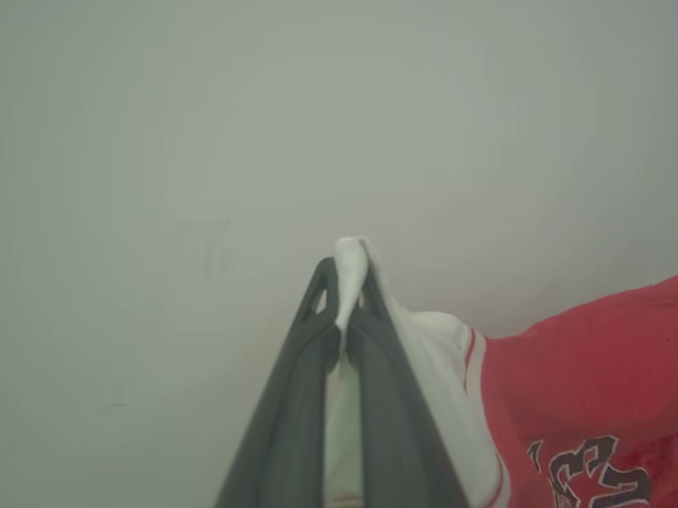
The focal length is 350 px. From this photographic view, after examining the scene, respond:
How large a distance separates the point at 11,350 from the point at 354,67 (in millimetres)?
346

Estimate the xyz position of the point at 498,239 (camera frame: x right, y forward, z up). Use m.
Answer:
(0.165, 0.350, 0.015)

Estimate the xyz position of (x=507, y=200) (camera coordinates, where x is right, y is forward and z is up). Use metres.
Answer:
(0.170, 0.341, 0.054)

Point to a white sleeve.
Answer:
[441, 382]

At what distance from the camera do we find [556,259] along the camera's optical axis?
37.6 cm

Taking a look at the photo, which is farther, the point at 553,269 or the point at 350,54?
the point at 553,269

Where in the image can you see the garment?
(612,352)

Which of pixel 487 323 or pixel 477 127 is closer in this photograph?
pixel 477 127

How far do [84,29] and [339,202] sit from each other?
21.5cm

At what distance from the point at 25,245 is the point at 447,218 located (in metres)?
0.341

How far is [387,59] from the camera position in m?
0.280

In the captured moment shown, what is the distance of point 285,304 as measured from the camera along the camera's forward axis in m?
0.310

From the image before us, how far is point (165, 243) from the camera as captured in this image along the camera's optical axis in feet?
0.899

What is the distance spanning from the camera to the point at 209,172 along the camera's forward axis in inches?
10.59

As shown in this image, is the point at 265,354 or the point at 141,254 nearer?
the point at 141,254

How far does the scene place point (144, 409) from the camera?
303mm

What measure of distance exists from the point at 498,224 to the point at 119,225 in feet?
1.107

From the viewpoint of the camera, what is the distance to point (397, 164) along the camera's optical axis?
30.4cm

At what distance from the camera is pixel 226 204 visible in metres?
0.278
